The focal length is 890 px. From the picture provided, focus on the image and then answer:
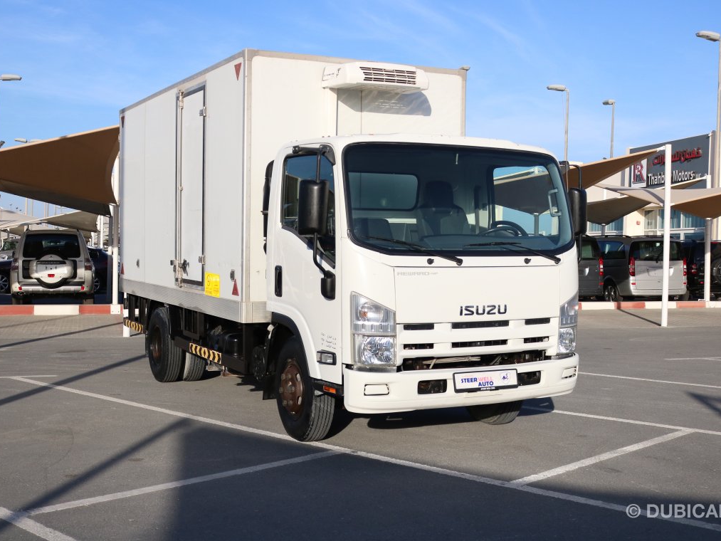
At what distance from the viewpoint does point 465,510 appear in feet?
18.1

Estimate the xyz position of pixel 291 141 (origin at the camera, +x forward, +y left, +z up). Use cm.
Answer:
(784, 61, 113)

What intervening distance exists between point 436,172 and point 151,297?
5015 millimetres

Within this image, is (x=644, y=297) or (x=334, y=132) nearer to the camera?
(x=334, y=132)

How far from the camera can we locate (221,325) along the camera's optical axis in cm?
896

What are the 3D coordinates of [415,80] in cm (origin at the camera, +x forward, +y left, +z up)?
(814, -50, 172)

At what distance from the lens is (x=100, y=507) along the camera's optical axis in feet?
18.2

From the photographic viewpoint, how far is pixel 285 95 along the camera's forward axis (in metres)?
7.94

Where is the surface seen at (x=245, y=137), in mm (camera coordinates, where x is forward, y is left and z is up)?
(7850, 1013, 1173)

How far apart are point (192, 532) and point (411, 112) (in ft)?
15.4

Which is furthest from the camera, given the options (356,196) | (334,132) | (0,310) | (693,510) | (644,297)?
(644,297)

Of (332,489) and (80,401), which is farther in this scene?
(80,401)

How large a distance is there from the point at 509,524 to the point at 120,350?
404 inches

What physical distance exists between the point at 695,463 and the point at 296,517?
3260 mm

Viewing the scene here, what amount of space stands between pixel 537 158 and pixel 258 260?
8.45 feet

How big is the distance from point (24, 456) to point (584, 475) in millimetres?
4234

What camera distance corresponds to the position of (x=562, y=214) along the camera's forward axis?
23.7 feet

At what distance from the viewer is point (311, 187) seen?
6.54 m

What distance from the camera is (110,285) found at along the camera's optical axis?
32.8 meters

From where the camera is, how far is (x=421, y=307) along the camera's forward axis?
21.3 feet

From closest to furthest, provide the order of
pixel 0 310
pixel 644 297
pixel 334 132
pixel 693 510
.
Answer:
1. pixel 693 510
2. pixel 334 132
3. pixel 0 310
4. pixel 644 297

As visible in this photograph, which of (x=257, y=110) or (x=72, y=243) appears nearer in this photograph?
(x=257, y=110)

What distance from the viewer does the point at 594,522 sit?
5284mm
